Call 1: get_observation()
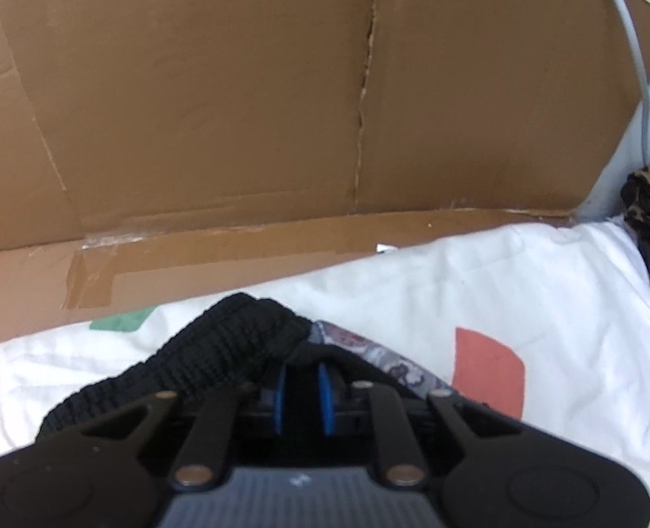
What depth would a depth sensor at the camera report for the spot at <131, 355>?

Approximately 0.160 metres

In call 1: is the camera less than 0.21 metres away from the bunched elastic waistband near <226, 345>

Yes

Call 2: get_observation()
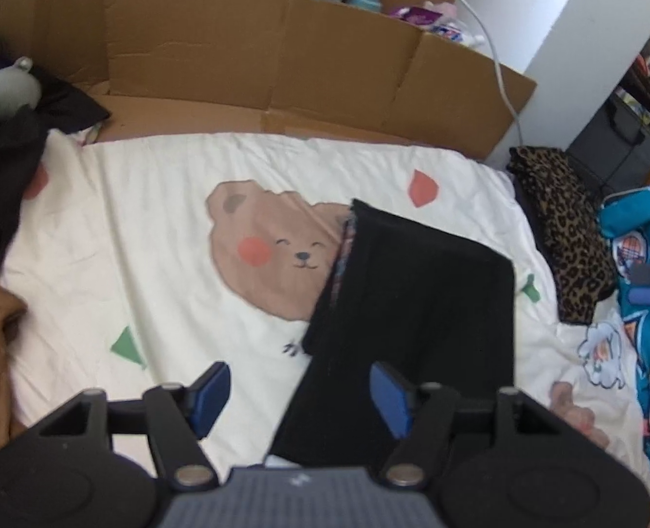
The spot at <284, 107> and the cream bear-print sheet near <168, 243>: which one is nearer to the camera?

The cream bear-print sheet near <168, 243>

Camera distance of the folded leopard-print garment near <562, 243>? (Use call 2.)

Approximately 0.491 metres

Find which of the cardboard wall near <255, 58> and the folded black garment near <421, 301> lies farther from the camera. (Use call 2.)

The cardboard wall

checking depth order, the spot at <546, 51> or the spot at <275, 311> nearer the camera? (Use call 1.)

The spot at <275, 311>

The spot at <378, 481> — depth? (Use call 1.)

Approximately 0.059 metres

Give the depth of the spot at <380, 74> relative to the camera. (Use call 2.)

Approximately 0.518 metres

